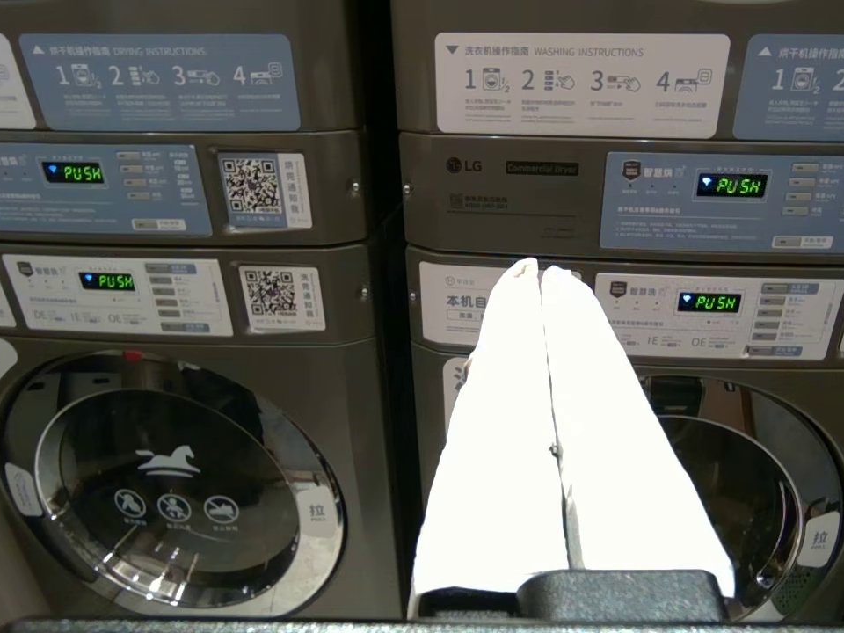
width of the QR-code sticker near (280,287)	9.5 centimeters
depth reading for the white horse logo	86.6 centimeters
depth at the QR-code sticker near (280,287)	70.9 centimeters
